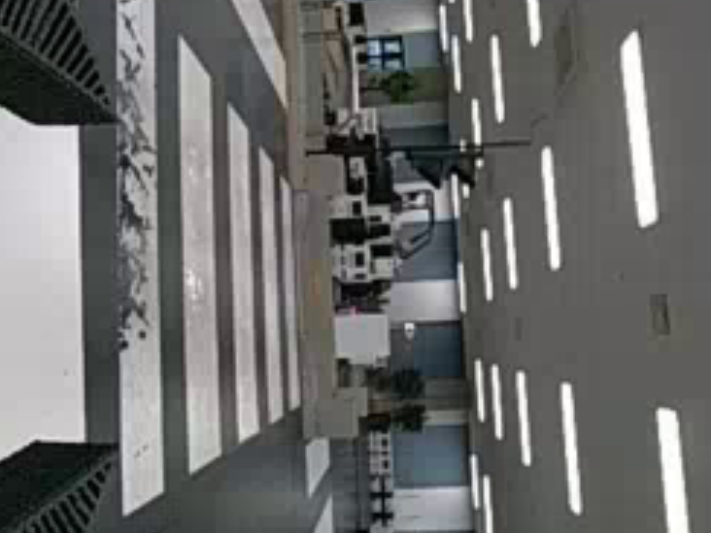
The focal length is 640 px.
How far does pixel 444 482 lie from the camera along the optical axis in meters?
13.896

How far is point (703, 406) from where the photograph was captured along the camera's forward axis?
3456 millimetres

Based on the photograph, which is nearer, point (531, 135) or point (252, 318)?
point (252, 318)

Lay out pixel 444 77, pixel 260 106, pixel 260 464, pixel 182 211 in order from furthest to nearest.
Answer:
1. pixel 444 77
2. pixel 260 106
3. pixel 260 464
4. pixel 182 211

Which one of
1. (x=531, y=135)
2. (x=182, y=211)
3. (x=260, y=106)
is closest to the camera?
(x=182, y=211)

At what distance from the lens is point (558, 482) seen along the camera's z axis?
6746mm

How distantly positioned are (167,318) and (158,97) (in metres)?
1.034

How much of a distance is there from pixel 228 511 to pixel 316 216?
464.5cm

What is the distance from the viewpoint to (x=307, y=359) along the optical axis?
6.904 meters

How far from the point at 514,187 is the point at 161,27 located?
20.159 ft

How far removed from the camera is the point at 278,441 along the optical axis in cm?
515.8

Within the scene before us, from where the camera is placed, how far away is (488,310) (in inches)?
436.61

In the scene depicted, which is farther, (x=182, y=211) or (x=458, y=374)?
(x=458, y=374)

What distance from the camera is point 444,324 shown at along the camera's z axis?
1422.9 cm

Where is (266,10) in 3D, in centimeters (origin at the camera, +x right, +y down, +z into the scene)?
(-82.3, -236.5, 585.3)

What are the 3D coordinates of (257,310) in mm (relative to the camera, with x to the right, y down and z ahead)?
(-732, 328, 4716)

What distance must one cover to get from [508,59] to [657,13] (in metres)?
4.453

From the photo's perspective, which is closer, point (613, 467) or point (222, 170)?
point (222, 170)

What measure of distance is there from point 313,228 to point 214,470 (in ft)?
14.804

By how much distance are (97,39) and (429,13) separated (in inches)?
502.27

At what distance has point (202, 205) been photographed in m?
3.498

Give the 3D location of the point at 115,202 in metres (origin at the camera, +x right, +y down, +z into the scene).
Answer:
(-0.918, -0.244, 2.397)

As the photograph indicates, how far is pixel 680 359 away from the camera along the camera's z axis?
3.706m
